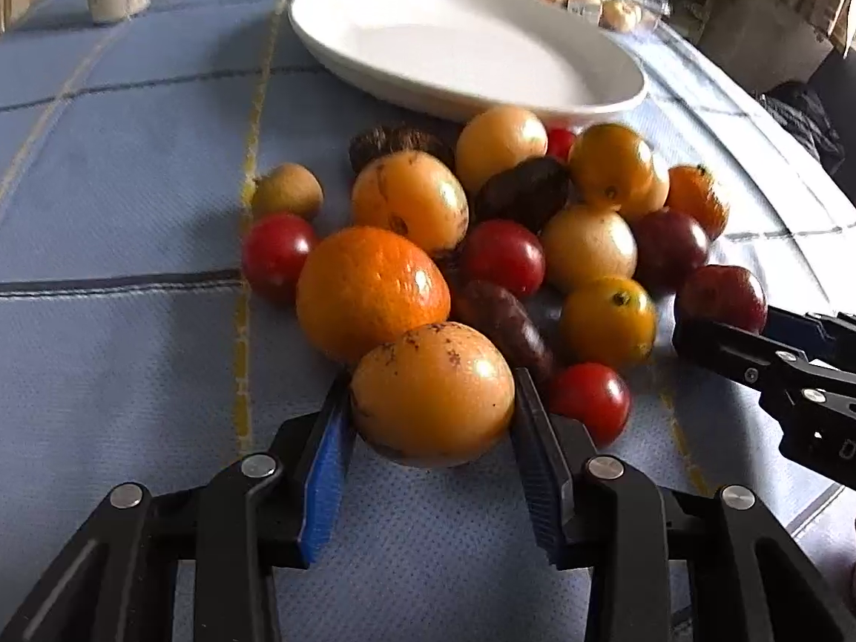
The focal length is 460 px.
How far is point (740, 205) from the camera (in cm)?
27.1
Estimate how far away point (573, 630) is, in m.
0.102
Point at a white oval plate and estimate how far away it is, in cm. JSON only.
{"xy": [446, 45], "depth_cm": 32.0}
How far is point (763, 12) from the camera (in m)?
1.125
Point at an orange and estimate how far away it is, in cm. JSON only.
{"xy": [367, 283], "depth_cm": 12.2}
